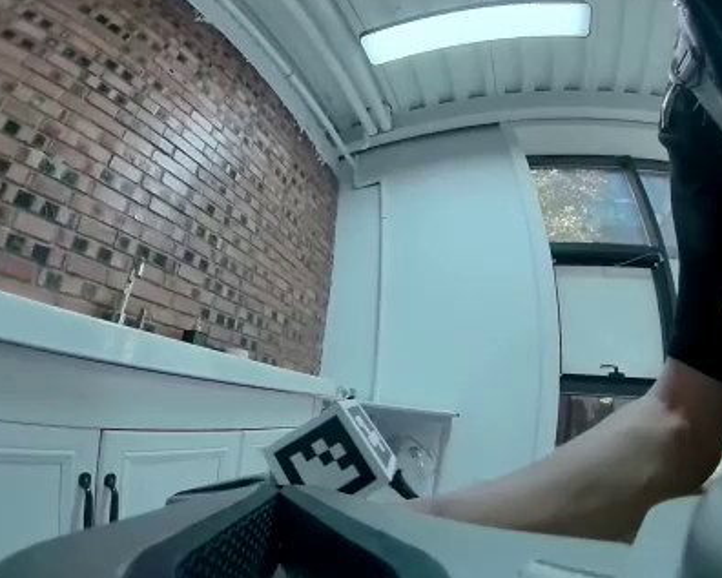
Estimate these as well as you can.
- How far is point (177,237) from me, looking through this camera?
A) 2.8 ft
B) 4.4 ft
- A
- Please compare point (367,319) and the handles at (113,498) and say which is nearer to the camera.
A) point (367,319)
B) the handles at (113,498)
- B
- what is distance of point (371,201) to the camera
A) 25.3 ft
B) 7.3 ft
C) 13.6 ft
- B
